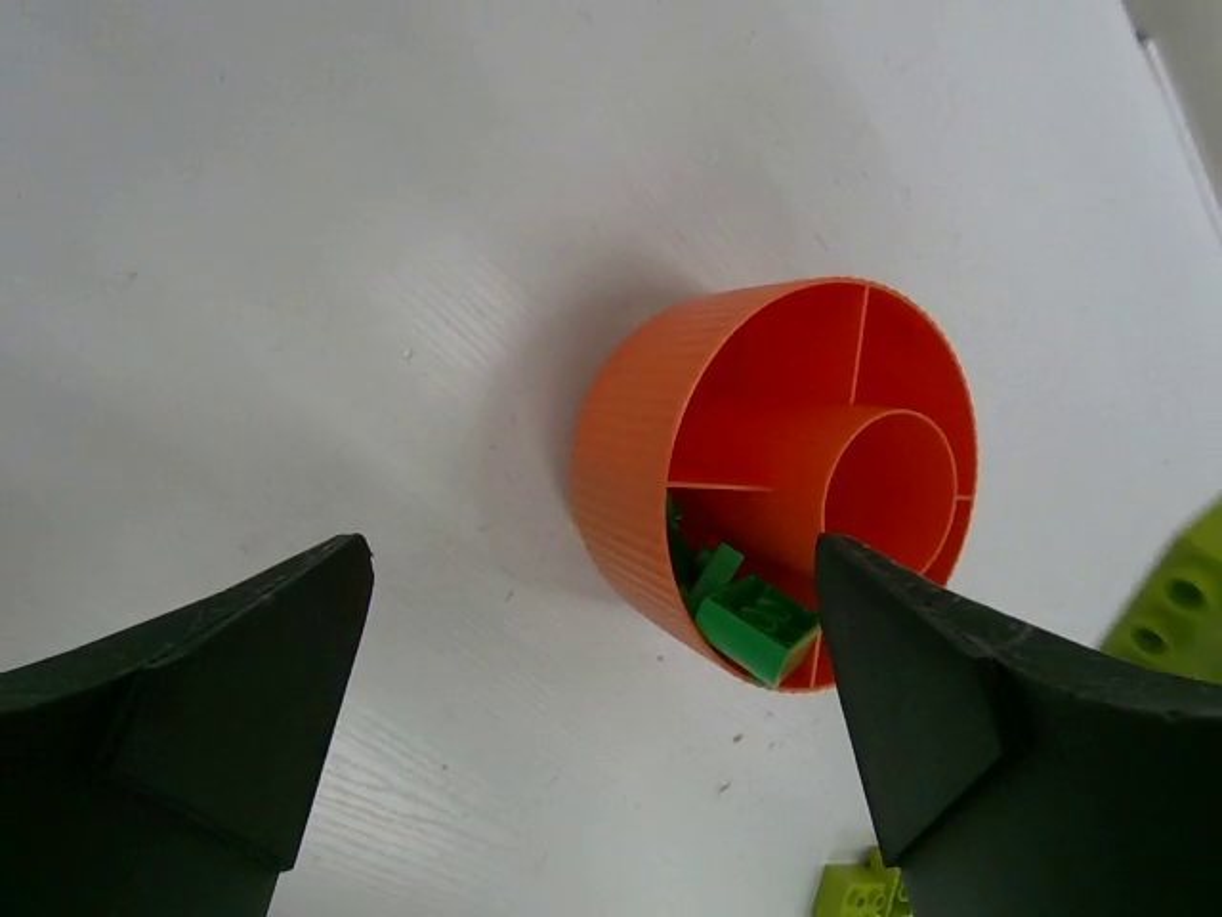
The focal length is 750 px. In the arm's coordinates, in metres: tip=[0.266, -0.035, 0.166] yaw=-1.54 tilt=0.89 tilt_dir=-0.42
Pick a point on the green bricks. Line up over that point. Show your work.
Green bricks: at (755, 614)
Where the gripper would land: (409, 473)
Gap right in the image ≈ 0.091 m
Gap up in the image ≈ -0.043 m
Image right, in the arm's axes = (cos(yaw), sin(yaw)) = (cos(-1.54), sin(-1.54)) = (0.031, -1.000)
Image up, in the arm's axes = (-sin(yaw), cos(yaw)) = (1.000, 0.031)
Move = gap right · image right + gap up · image up = 0.091 · (0.031, -1.000) + (-0.043) · (1.000, 0.031) = (-0.040, -0.092) m
Goal = tip + move = (0.266, -0.035) + (-0.040, -0.092) = (0.226, -0.127) m
Length of the move = √((-0.040)² + (-0.092)²) = 0.100 m
Lined up to begin with (within 0.02 m)? 0.100 ≥ 0.02, so no
